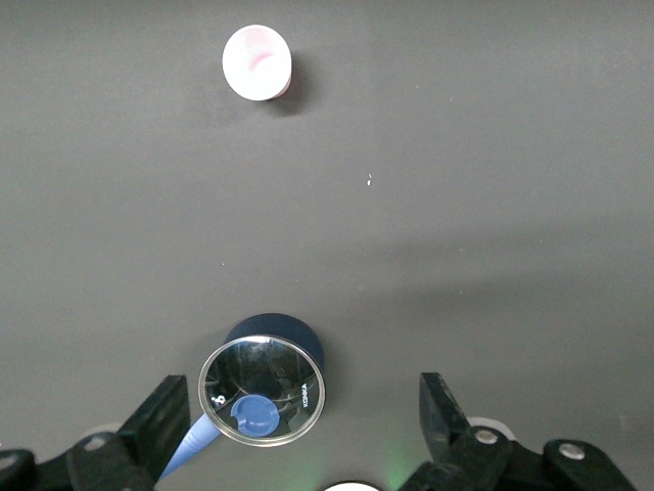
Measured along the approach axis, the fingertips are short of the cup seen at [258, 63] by 12.1 inches.
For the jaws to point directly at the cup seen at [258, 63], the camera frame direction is up.
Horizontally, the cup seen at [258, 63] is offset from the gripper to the left.
